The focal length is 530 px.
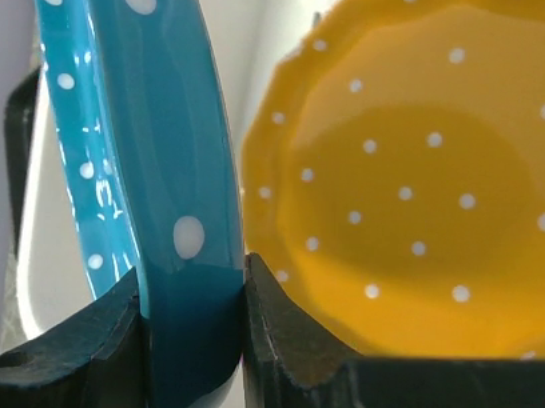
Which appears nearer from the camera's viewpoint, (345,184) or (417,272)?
(417,272)

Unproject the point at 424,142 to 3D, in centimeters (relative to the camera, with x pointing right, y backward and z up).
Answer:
(7.1, -25.4, 2.9)

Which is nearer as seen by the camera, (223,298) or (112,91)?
(112,91)

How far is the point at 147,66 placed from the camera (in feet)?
0.312

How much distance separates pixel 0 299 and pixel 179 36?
790mm

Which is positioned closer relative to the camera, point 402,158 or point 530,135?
point 530,135

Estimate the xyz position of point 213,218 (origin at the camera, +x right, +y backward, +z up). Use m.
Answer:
(-0.012, -0.107, -0.003)

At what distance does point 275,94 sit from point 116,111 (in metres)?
0.208

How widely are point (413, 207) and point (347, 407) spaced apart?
227mm

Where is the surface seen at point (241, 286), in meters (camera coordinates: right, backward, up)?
(-0.007, -0.114, -0.018)

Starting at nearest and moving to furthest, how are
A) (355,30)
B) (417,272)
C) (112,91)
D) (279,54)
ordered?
(112,91), (417,272), (355,30), (279,54)

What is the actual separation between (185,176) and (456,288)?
0.176 meters

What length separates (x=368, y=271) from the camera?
26.7cm

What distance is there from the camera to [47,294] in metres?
0.304

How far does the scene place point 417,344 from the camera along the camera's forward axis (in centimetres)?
24.9

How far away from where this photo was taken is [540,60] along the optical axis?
0.224m

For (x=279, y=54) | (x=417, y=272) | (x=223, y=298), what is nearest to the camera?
(x=223, y=298)

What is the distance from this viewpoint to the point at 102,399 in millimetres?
70

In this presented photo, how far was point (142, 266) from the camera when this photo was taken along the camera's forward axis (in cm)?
9.8

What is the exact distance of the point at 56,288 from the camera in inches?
12.10

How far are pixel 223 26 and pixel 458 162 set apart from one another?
0.186 m

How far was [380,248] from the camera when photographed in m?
0.263

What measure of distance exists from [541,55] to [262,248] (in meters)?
0.161
